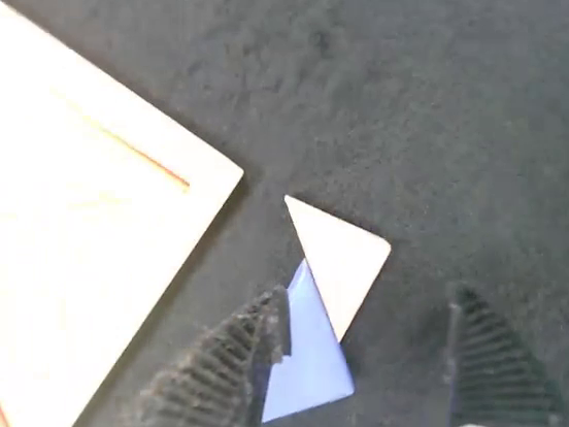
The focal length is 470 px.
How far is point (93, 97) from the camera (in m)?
0.12
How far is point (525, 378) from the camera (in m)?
0.09
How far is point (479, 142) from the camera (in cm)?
14.1
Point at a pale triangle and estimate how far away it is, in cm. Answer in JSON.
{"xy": [339, 263], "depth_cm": 14.5}
